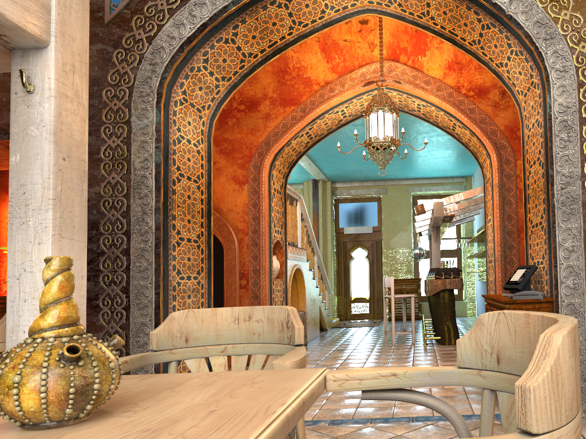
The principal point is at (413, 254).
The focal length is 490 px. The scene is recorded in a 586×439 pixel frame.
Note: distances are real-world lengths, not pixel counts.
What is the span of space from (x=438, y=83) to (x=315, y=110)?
1985 mm

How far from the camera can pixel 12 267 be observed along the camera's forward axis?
91.7 inches

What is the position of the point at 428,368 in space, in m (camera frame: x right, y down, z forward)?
(0.06, 0.33, 1.40)

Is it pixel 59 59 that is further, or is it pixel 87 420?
pixel 59 59

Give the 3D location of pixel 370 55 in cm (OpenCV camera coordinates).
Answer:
(-67, -310, 757)

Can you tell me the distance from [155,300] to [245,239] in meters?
3.32

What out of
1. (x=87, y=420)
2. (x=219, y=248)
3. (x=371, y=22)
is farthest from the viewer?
(x=219, y=248)

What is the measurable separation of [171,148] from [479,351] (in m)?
4.39

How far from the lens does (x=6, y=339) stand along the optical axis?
2.32 m

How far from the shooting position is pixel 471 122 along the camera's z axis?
7.63m

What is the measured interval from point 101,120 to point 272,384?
4.43 m

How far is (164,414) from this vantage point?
1018 mm

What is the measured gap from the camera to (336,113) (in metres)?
8.17

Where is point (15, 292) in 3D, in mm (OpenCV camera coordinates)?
(-1882, 181, 2324)

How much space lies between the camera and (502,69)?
5371 mm

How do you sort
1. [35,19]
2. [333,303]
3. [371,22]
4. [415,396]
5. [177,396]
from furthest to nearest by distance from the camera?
[333,303] > [371,22] > [35,19] > [415,396] > [177,396]

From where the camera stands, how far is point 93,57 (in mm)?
4573

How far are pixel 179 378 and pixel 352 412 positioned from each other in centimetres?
345

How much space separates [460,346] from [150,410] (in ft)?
2.56

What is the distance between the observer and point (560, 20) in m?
4.51

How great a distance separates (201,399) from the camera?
1.14 meters

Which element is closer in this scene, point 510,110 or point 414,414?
point 414,414
